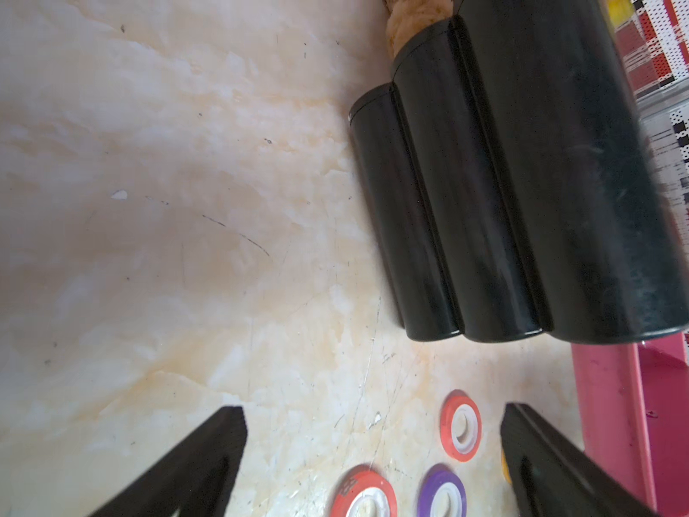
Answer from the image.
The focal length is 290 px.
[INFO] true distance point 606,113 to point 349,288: 7 inches.
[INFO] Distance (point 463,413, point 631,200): 9 inches.
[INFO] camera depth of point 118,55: 7 inches.
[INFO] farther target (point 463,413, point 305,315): Point 463,413.
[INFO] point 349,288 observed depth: 9 inches.
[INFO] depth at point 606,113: 5 inches.
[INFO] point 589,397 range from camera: 6 inches.
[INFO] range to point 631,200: 5 inches.
